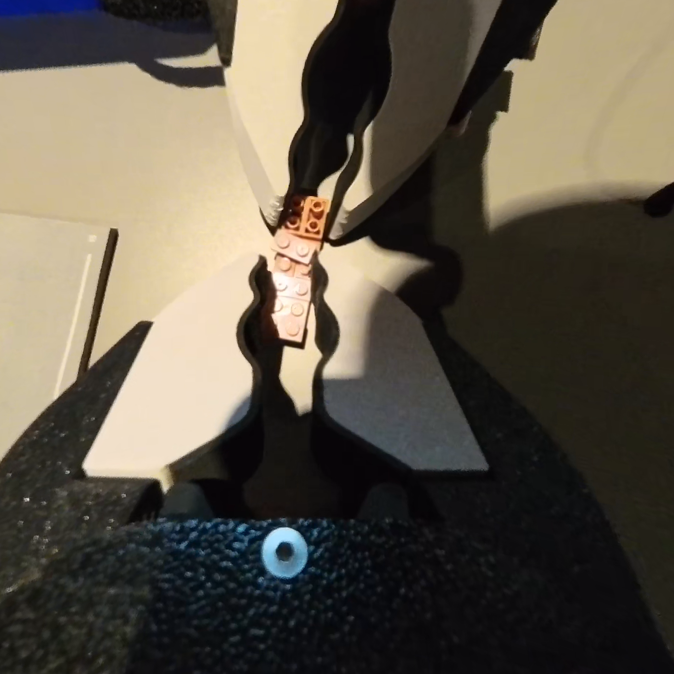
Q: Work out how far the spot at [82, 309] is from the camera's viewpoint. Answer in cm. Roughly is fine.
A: 14 centimetres.
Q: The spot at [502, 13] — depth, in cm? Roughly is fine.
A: 10 centimetres.
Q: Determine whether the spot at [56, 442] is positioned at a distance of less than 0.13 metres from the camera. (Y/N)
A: Y.
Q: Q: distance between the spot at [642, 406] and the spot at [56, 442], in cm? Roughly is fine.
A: 18 centimetres.
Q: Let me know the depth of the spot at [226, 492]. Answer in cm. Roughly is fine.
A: 14 centimetres.
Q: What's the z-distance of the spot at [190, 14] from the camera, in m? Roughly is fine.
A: 0.13 metres.
